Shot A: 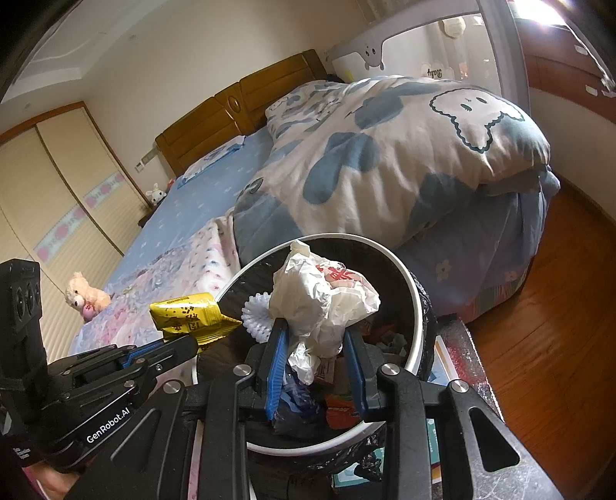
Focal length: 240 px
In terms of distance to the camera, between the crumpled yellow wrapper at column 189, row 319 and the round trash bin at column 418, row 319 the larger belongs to the crumpled yellow wrapper.
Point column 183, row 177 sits 1743 millimetres from the camera.
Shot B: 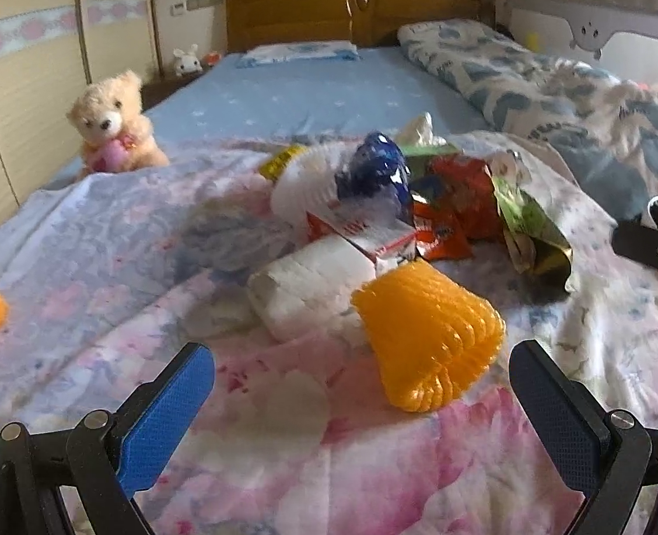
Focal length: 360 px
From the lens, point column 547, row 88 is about 818 millimetres away.
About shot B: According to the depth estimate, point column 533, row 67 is 993 millimetres from the camera.
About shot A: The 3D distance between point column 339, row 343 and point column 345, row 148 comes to 276 millimetres.
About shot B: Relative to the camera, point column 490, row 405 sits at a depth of 178 millimetres.
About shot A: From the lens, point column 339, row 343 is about 115 millimetres away.
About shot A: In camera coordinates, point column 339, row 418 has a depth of 175 millimetres.
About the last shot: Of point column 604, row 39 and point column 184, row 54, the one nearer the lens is point column 604, row 39.
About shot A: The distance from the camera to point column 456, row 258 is 370 millimetres.
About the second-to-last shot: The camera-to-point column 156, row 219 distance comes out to 1223 millimetres.
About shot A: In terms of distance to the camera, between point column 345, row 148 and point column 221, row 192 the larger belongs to point column 221, row 192.
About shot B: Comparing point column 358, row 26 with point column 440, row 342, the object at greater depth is point column 358, row 26.
